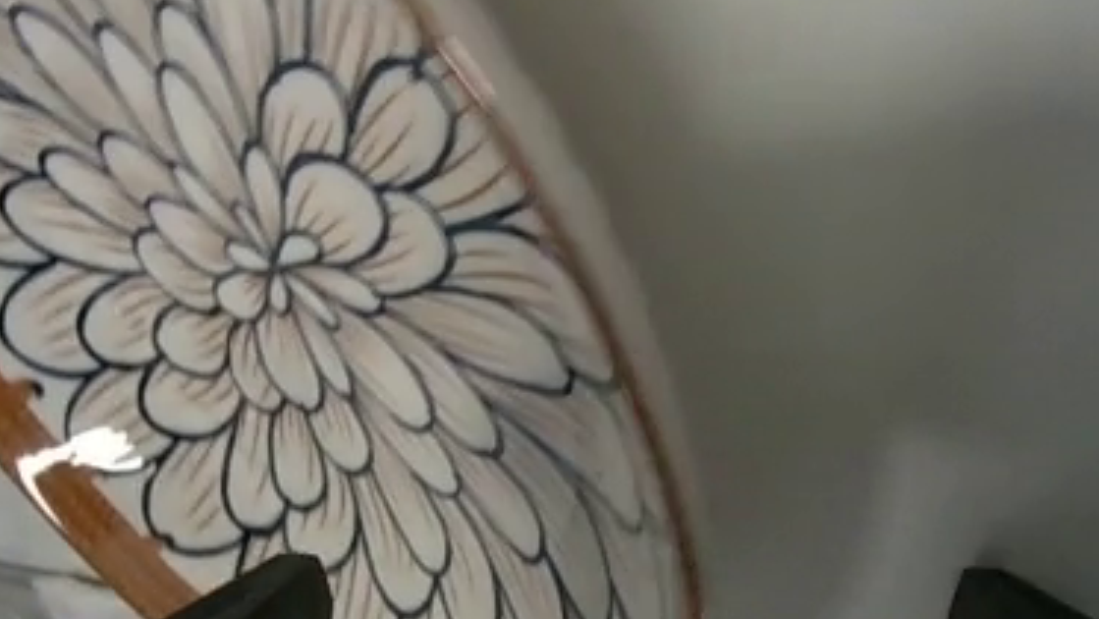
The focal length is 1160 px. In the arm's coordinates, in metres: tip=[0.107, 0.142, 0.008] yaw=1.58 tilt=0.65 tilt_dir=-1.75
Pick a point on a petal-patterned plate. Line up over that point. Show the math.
Petal-patterned plate: at (119, 98)
Where the gripper would land: (719, 493)
Error right in the image ~ -0.112 m
Error up in the image ~ 0.030 m
Image right, in the arm's axes = (cos(yaw), sin(yaw)) = (cos(1.58), sin(1.58)) = (-0.009, 1.000)
Image up, in the arm's axes = (-sin(yaw), cos(yaw)) = (-1.000, -0.009)
Move = error right * image right + error up * image up = -0.112 * (-0.009, 1.000) + 0.030 * (-1.000, -0.009) = (-0.029, -0.112) m
Goal = tip + move = (0.107, 0.142) + (-0.029, -0.112) = (0.078, 0.030) m
Length of the move = sqrt((-0.029)**2 + (-0.112)**2) = 0.116 m
Lined up to begin with (within 0.02 m)? 0.116 >= 0.02, so no
